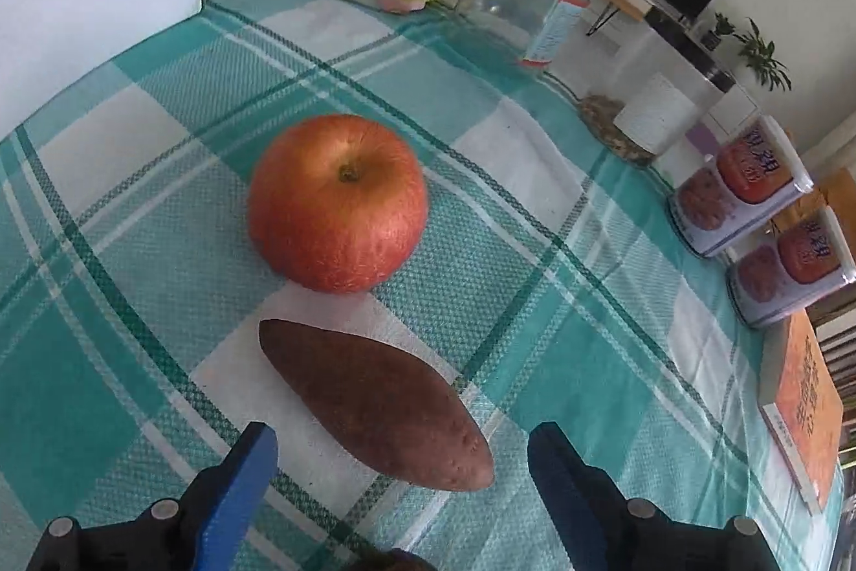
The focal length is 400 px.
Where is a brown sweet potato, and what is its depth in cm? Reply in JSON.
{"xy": [382, 401], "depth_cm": 11.6}
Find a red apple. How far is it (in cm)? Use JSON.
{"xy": [338, 193], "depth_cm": 11.7}
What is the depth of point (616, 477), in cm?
16.5
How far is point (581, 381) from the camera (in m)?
0.178
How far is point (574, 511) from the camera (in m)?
0.077
